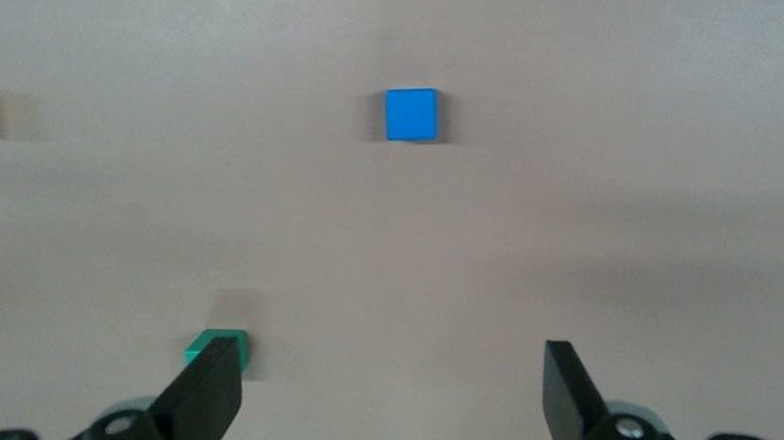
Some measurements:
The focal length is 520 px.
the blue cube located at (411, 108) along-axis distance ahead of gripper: 0.363 m.
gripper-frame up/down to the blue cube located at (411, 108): 0.074 m up.
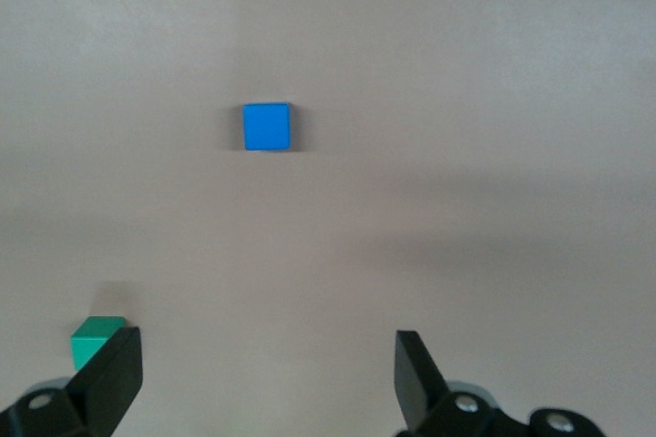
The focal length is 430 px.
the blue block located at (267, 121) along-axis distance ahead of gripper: 0.321 m.
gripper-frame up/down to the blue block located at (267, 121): 0.091 m up.
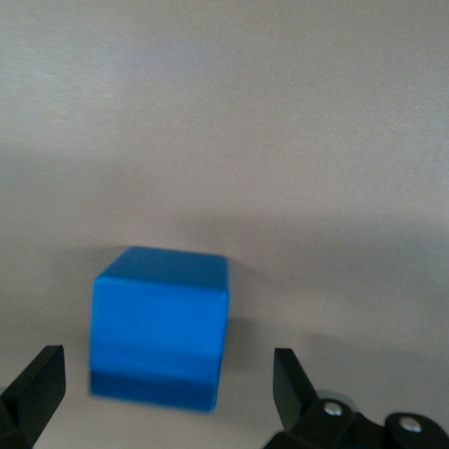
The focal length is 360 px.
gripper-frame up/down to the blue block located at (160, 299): 0.037 m up.
